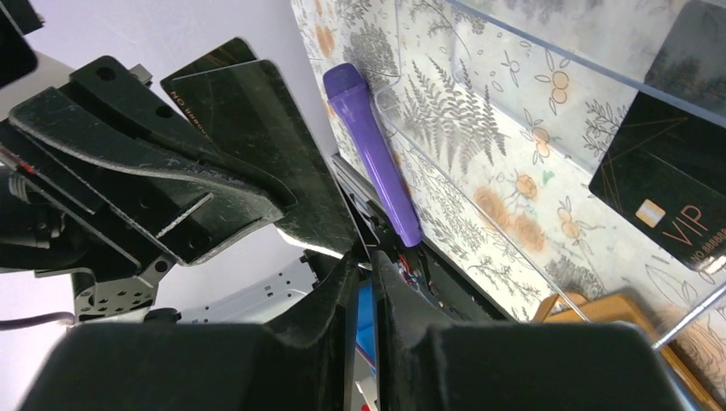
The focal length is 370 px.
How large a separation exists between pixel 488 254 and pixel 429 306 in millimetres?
266

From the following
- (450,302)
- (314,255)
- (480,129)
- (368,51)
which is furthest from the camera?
(314,255)

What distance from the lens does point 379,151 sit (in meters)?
0.441

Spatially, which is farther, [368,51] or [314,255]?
[314,255]

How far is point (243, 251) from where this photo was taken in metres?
0.841

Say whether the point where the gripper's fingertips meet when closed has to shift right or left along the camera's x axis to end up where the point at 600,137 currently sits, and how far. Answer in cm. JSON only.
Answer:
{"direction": "right", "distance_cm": 11.2}

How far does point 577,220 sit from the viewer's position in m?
0.214

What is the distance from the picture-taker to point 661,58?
0.137 meters

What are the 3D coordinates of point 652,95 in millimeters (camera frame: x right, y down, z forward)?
(103, -41, 131)

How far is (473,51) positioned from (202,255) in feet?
0.653

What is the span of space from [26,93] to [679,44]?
0.276 m

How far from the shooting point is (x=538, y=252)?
263 mm

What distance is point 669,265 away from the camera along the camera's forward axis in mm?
171

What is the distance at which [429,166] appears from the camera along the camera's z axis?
372 millimetres

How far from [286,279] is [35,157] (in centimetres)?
40.5

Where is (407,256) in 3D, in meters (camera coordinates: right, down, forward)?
(0.061, 0.071, 0.563)

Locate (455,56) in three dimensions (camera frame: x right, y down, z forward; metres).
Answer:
(0.061, -0.104, 0.252)

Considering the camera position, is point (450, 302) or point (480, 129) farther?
point (450, 302)

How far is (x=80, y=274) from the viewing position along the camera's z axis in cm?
26.5

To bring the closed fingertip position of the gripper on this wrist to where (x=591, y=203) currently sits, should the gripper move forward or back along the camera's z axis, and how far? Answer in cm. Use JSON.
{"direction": "forward", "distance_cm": 4.9}

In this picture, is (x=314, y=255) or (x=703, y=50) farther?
(x=314, y=255)

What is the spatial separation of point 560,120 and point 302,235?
14.5 cm

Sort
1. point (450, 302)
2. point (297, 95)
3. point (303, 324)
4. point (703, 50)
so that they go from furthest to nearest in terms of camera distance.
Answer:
1. point (297, 95)
2. point (450, 302)
3. point (703, 50)
4. point (303, 324)

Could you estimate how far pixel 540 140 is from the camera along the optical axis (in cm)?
21.3

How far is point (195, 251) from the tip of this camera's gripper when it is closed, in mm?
98

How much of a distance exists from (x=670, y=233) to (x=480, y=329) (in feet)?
0.527

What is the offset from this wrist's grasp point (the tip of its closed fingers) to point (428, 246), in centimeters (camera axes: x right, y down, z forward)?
(8.2, 2.9, 33.5)
